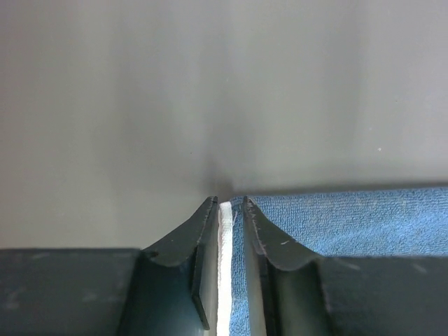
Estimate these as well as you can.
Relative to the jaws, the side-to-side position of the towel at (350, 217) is 7.2 cm to the right.
